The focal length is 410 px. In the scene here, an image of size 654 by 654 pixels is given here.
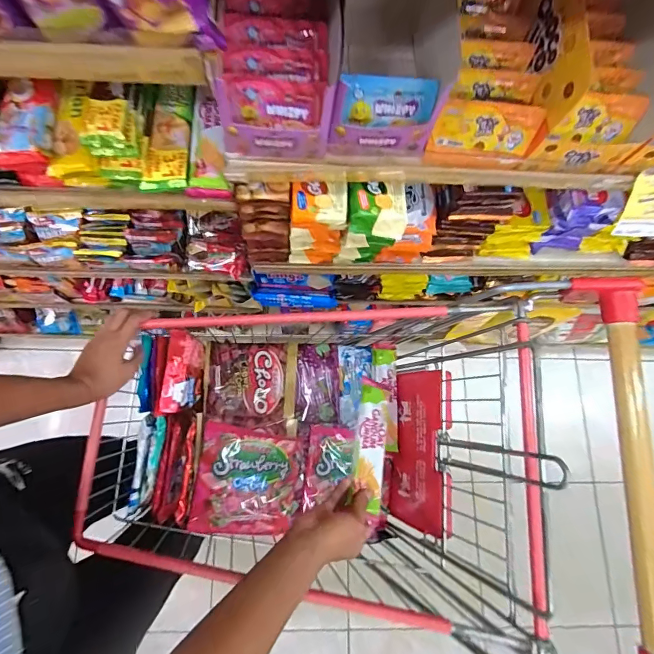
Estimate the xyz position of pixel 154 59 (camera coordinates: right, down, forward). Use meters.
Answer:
(-0.139, -0.215, 0.314)

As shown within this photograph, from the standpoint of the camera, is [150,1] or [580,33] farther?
[580,33]

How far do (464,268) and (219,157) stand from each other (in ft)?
1.493

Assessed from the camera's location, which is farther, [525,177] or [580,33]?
[525,177]

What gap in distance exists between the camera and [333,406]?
30.16 inches

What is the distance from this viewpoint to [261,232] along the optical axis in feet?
1.889

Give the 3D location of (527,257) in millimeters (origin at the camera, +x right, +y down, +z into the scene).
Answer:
(357, -125, 737)

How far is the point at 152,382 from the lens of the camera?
2.381 ft

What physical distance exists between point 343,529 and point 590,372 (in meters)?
1.359

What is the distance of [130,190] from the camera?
19.93 inches

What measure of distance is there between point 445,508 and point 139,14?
67.0 cm

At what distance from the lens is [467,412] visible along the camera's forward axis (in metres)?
1.337

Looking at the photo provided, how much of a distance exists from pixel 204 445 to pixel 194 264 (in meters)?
0.317

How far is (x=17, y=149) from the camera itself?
0.437 m

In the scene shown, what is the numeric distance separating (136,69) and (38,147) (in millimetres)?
212

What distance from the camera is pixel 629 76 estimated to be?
0.435 m

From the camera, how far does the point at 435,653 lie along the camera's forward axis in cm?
127.9

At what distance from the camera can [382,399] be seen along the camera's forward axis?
0.668m

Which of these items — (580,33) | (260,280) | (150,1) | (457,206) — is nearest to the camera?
(150,1)

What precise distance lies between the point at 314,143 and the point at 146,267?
1.433 feet

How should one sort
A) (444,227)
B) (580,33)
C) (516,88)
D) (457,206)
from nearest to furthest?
(580,33) < (516,88) < (457,206) < (444,227)

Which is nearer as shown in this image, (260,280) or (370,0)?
(370,0)

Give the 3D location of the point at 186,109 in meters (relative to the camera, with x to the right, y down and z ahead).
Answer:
(-0.180, -0.279, 0.504)
